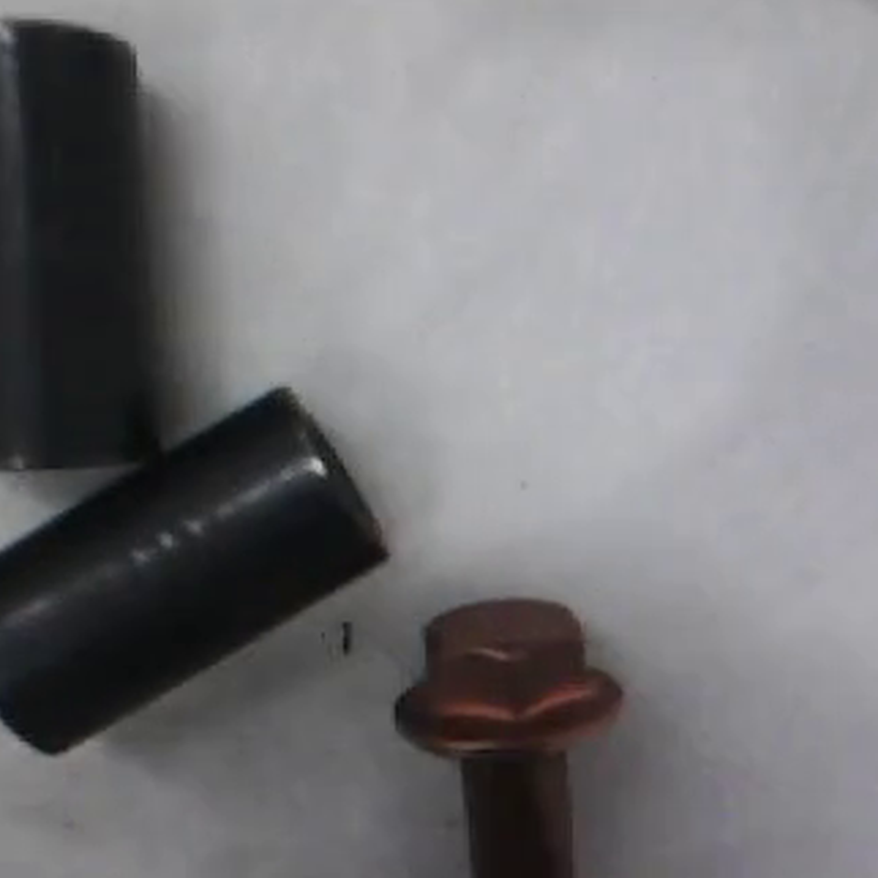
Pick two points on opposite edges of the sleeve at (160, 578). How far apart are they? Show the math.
Physical size ≈ 1.7 cm
Edge pixels: (106, 486), (211, 664)
Size in pixels = √((211 - 106)² + (664 - 486)²) = 207 px
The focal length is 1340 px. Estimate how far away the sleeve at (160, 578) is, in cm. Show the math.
Depth = focal length × physical size / size in pixels = 1340 × 1.7 / 207 = 11.0 cm
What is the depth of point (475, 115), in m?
0.120
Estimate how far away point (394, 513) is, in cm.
12.5
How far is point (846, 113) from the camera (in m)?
0.125
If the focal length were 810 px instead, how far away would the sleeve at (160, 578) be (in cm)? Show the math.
Depth = focal length × physical size / size in pixels = 810 × 1.7 / 207 = 6.7 cm
